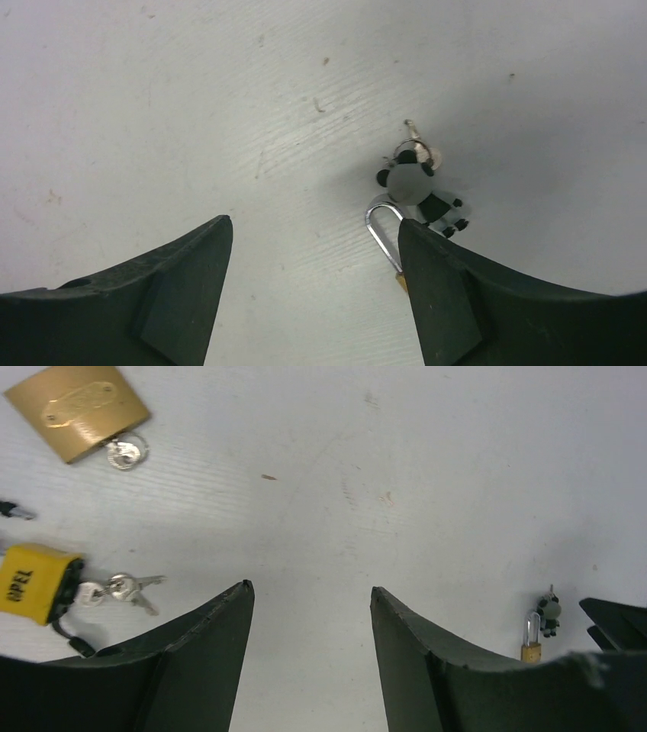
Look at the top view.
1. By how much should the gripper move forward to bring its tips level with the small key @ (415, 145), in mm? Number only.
65
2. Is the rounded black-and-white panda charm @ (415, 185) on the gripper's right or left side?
right
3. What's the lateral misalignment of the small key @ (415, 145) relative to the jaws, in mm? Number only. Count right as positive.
61
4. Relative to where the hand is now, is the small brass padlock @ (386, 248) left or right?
right
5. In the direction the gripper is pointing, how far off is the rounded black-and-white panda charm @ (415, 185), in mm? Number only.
39
